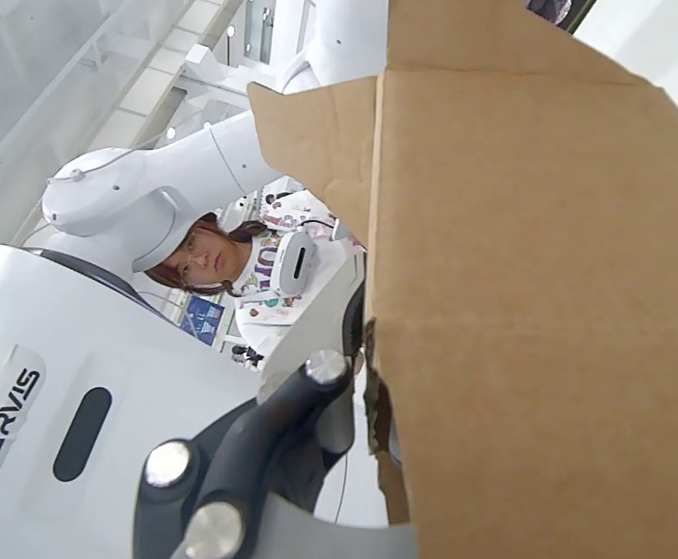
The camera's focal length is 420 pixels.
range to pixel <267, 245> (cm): 102.0
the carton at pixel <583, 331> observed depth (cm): 5.9
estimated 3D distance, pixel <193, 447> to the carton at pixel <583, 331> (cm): 6.8
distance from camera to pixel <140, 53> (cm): 548.4
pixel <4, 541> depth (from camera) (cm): 30.5
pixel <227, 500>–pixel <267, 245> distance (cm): 97.7
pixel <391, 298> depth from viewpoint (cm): 6.4
